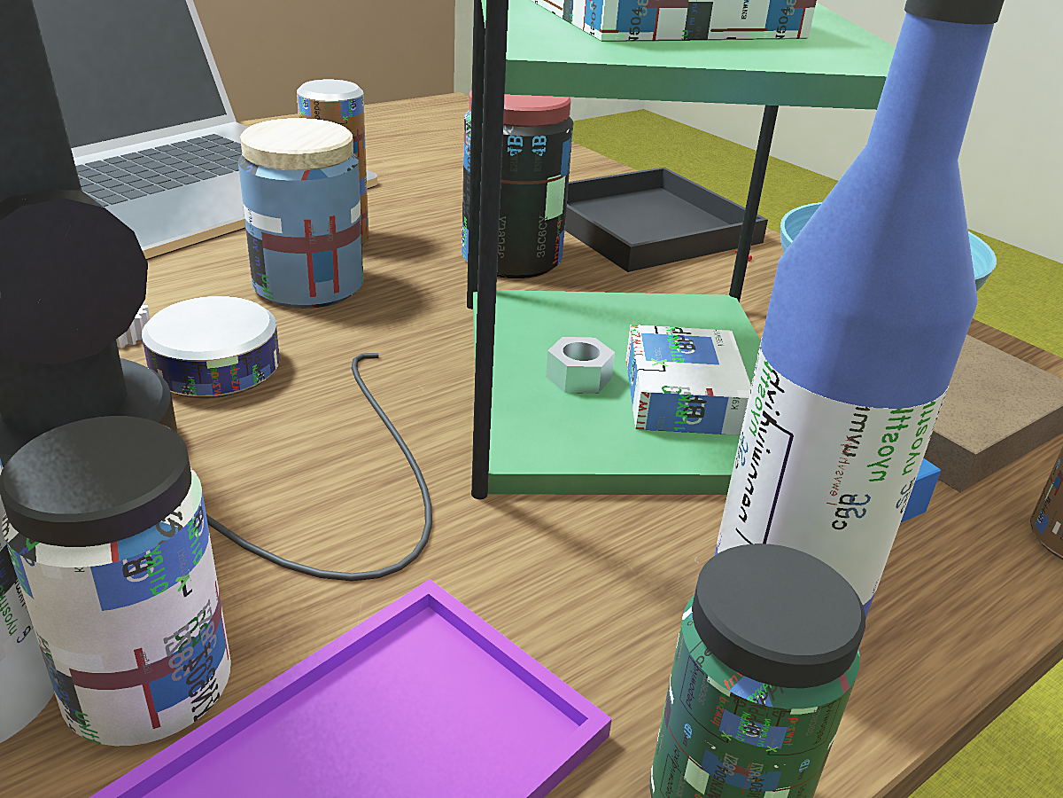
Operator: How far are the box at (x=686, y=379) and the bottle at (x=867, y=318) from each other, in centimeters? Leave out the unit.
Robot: 23.7
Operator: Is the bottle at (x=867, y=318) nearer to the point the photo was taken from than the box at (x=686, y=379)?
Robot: yep
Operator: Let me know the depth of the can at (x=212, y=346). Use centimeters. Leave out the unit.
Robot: 58.9
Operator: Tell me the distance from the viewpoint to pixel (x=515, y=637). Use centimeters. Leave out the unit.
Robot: 44.4
